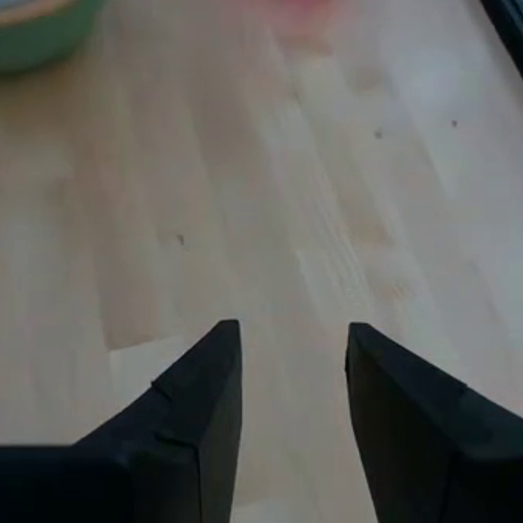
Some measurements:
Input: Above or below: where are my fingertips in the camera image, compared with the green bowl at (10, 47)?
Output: The fingertips appear below the green bowl at (10, 47) in the camera image.
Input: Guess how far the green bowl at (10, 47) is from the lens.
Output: 0.306 m or so.
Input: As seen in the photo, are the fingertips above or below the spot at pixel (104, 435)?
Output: The fingertips appear above the spot at pixel (104, 435) in the photo.
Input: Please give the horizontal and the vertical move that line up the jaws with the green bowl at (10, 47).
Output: 0.150 m to the left and 0.068 m up should do it.
